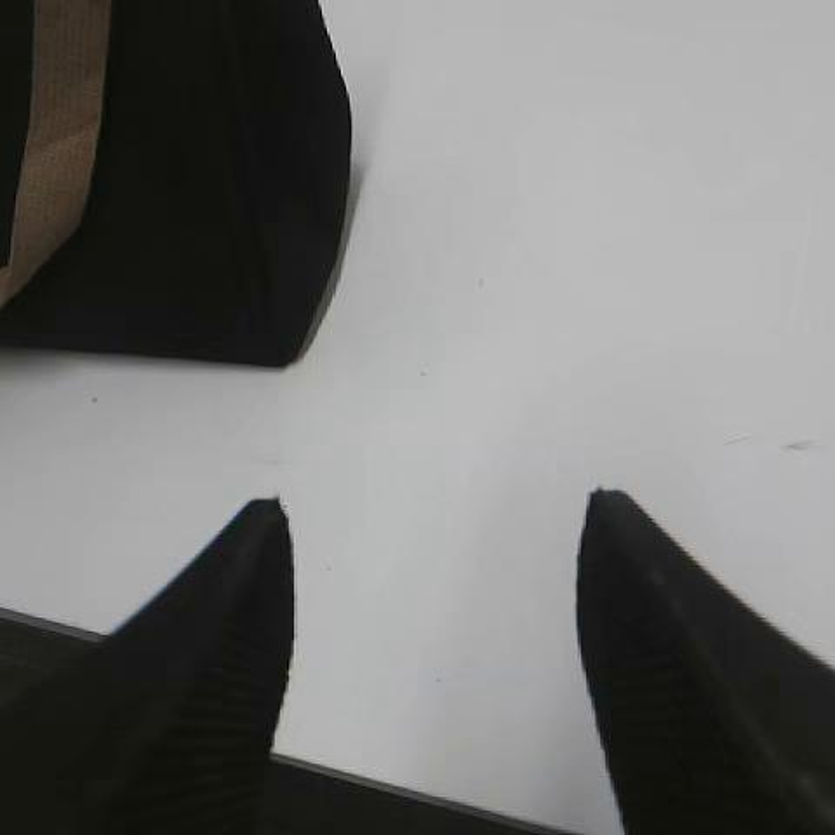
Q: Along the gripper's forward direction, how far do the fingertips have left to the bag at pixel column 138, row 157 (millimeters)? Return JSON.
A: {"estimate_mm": 235}
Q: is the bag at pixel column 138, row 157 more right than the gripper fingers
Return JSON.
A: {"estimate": false}
